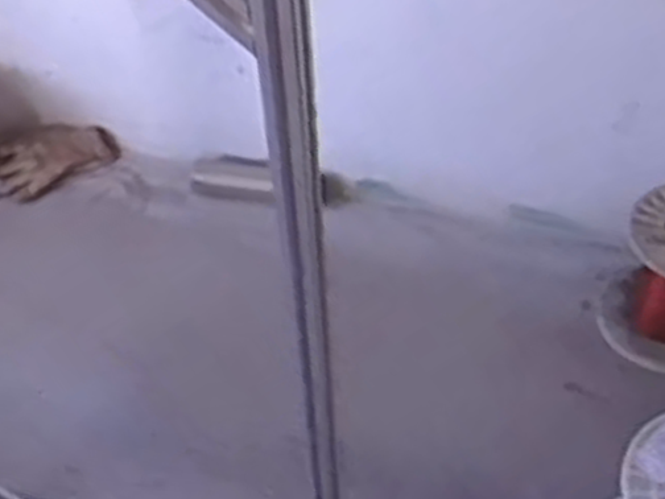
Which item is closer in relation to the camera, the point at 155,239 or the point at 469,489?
the point at 469,489

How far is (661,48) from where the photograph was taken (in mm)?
1512

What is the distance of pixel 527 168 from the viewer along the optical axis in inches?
66.91

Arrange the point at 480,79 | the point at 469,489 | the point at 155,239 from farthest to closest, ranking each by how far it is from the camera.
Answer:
1. the point at 155,239
2. the point at 480,79
3. the point at 469,489

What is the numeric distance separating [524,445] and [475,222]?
0.388 metres

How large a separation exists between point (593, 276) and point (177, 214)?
726mm

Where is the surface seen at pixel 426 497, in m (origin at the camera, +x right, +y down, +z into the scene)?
(0.135, 0.356, 1.476)

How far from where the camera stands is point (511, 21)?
1557mm

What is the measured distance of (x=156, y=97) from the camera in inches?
70.40

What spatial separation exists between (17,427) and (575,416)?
0.890 m

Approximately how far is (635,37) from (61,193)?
3.401 ft

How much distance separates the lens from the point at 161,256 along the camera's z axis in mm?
1832

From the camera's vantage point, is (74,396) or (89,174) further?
(89,174)

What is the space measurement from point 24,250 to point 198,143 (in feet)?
1.280

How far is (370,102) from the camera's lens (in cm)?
170.5

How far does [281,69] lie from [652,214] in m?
0.985

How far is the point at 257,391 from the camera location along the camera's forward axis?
157.9 cm

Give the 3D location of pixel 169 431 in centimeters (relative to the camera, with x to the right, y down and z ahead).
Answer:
(-25.5, 28.4, 159.1)

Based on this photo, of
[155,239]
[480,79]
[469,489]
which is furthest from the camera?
[155,239]

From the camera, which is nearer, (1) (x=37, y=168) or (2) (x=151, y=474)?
(2) (x=151, y=474)

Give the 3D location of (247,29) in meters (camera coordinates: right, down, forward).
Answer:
(-0.054, -0.139, 0.647)

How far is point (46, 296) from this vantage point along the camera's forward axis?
1.860 metres

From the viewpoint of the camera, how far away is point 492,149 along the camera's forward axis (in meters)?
1.698
